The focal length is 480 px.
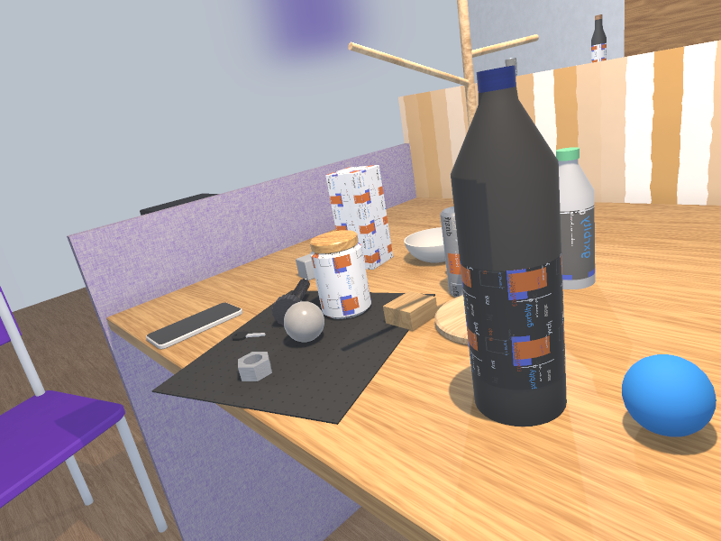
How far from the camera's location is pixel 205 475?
3.682 ft

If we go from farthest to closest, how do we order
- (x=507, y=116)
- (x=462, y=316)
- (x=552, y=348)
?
(x=462, y=316) > (x=552, y=348) > (x=507, y=116)

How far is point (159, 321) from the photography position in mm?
863

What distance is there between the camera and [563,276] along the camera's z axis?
70.0 cm

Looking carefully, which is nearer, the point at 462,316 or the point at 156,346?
the point at 462,316

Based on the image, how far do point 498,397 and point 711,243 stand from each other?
1.854 ft

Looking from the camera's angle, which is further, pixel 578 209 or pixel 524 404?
pixel 578 209

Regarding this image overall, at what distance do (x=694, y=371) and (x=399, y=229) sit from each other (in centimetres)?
83.2

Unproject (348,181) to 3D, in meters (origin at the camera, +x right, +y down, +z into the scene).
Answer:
(-0.022, -0.163, 0.889)

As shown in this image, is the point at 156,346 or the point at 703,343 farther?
the point at 156,346

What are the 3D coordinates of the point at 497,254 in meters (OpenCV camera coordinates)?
(0.112, -0.013, 0.396)

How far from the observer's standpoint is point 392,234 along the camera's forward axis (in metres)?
1.143

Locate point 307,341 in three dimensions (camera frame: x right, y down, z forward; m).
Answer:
(-0.073, 0.098, 0.671)

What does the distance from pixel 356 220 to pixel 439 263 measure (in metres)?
0.175

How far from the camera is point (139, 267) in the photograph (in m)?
0.962

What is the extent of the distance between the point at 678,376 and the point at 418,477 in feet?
0.729

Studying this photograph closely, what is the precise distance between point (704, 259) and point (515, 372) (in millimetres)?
490

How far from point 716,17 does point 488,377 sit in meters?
2.610

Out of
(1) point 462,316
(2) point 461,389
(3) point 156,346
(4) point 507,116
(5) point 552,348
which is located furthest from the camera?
(3) point 156,346

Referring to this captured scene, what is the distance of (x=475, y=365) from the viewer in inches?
18.13

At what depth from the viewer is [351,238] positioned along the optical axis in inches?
27.76

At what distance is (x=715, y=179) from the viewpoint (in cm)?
93.5

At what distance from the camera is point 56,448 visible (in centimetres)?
127.5
